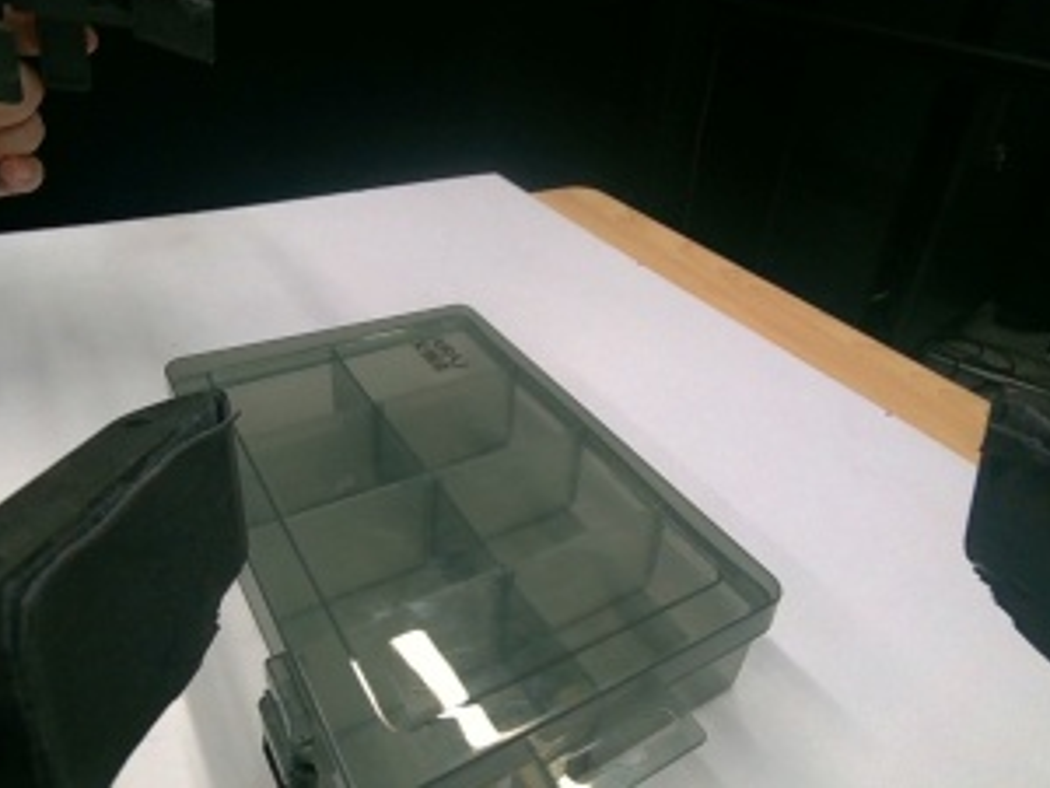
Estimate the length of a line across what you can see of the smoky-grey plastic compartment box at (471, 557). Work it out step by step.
Actual span ≈ 14.0 cm
Edge pixels: (251, 600), (698, 514)
Span in pixels = √((698 − 251)² + (600 − 514)²) = 455 px
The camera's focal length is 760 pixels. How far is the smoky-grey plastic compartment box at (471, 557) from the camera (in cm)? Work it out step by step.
Depth = focal length × actual span / span in pixels = 760 × 14.0 / 455 = 23.4 cm
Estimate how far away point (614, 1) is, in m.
1.080
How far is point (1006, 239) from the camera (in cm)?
180.6
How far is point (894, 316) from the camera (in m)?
1.580
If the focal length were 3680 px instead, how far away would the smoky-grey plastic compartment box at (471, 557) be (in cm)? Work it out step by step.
Depth = focal length × actual span / span in pixels = 3680 × 14.0 / 455 = 113.2 cm
